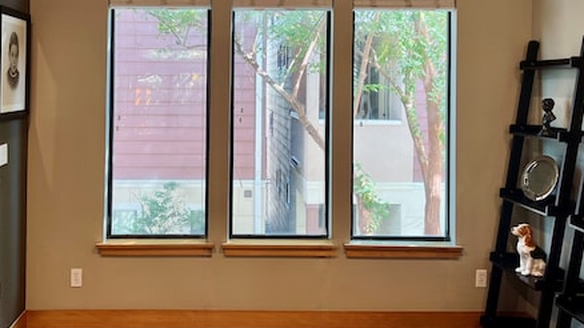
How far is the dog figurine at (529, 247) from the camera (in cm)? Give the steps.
Opposite edges: (526, 223), (533, 277)
Physical size ≈ 30.9 cm
Size in the image = √((533 - 526)² + (277 - 223)²) = 54 px
Focal length ≈ 540 px
Distance from the camera = focal length · physical size / size in the image = 540 · 30.9 / 54 = 309.0 cm
